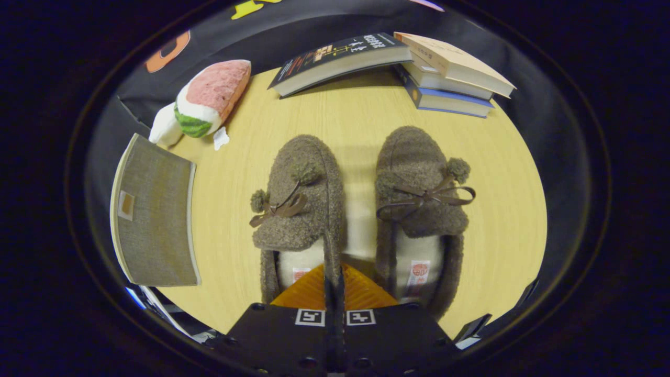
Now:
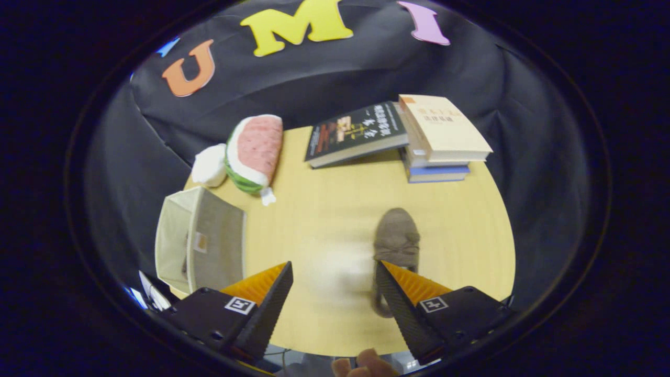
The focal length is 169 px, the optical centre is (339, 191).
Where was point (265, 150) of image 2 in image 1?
[220, 85]
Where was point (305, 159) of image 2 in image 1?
[271, 85]
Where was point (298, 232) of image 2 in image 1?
[250, 180]
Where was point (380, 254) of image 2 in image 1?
[392, 206]
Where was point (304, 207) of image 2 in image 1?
[263, 143]
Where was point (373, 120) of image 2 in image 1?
[362, 42]
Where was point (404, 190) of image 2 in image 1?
[413, 117]
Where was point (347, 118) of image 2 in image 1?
[329, 46]
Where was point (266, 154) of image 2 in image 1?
[221, 89]
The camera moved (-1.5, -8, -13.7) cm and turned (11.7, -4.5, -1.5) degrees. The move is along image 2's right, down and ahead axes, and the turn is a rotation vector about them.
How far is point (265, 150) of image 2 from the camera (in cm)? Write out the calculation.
In image 1: (220, 85)
Lens distortion: too large to triangulate
Depth by eye ≈ 41.1 cm
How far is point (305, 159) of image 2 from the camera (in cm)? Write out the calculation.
In image 1: (271, 85)
Lens distortion: too large to triangulate
Depth by eye ≈ 42.7 cm
